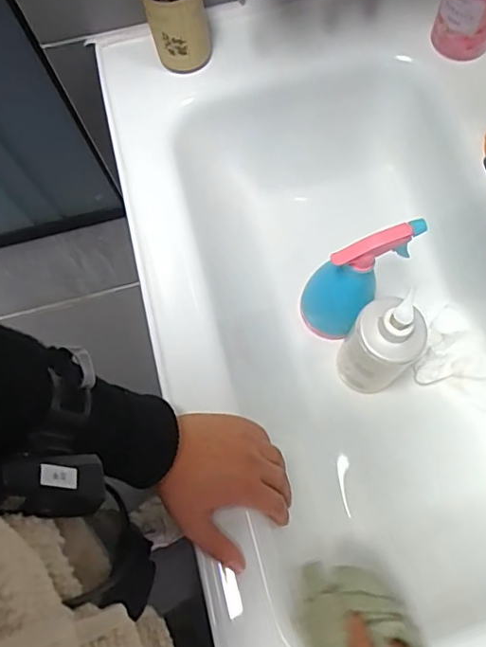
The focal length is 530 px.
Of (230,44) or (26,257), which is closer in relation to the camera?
(230,44)

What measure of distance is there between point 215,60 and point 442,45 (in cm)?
27.0

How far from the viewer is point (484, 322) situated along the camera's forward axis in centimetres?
62.6

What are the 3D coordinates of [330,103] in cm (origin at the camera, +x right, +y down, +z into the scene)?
(10.9, -27.5, 63.9)

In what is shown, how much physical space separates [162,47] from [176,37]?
0.023 metres

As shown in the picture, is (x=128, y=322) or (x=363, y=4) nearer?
(x=363, y=4)

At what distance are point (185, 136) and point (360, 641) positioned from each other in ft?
1.793

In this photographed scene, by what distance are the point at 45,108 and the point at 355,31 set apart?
2.082ft

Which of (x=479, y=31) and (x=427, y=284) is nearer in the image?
(x=479, y=31)

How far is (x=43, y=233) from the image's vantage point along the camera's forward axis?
139.6cm

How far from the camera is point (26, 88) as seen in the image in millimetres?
943

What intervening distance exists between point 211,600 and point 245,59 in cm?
57.4

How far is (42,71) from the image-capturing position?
0.903 meters

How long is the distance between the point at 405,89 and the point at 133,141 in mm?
341

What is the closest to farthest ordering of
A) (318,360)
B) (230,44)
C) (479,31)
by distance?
(479,31)
(230,44)
(318,360)

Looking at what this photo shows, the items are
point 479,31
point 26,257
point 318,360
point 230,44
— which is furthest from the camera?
point 26,257

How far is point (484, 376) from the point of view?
60.5cm

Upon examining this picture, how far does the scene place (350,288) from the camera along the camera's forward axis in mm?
552

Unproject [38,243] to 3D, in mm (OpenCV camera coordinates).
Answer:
(-521, -207, 1391)

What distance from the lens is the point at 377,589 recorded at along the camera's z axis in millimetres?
449

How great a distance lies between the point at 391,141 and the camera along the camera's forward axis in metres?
0.665

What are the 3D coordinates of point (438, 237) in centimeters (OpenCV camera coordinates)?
(25.9, -11.4, 67.9)

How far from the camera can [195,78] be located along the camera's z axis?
2.030 feet
